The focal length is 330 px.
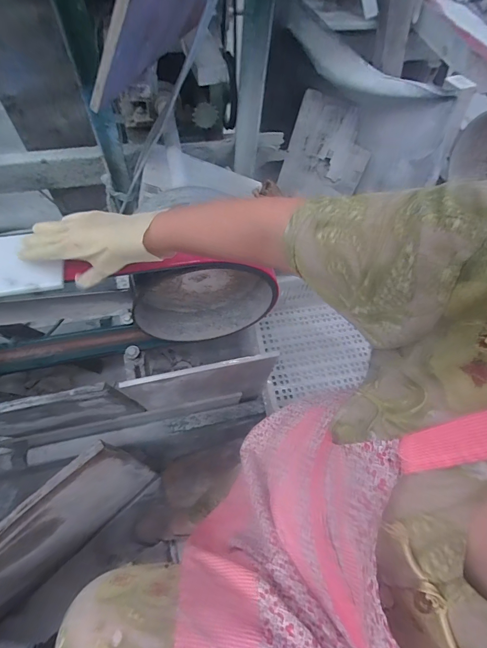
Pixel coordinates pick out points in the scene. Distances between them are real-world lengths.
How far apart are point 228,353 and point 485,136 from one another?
1.053m

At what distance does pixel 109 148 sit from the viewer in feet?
2.758

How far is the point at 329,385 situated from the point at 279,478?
65.1 cm

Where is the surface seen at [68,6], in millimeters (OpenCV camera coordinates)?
(-312, -565, 587)

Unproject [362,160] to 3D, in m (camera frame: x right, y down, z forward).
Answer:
(0.431, -0.594, 1.214)

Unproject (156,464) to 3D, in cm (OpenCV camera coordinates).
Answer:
(-26.4, 42.6, 100.7)

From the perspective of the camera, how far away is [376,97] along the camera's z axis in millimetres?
1012

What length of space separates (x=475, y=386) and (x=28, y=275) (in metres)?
0.510

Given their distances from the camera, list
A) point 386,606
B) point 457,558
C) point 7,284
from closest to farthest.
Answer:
point 457,558 → point 386,606 → point 7,284

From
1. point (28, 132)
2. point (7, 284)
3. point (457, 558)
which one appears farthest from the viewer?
point (28, 132)

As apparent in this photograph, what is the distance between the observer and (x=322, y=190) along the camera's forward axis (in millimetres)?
1328

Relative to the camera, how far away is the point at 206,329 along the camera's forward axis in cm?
75.4

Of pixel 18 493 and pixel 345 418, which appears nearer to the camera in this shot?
pixel 345 418

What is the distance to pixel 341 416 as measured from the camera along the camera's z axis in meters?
0.280

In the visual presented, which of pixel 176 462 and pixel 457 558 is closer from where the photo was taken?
pixel 457 558

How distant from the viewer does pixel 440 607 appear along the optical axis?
19.3 cm

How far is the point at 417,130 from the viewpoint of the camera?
1.019m

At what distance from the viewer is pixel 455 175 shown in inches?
44.99

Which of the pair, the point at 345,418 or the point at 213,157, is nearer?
the point at 345,418

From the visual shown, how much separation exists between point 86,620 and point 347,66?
1400 millimetres

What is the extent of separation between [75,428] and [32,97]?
3.236ft

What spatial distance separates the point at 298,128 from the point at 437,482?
1367 millimetres

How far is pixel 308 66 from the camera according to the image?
3.500 ft
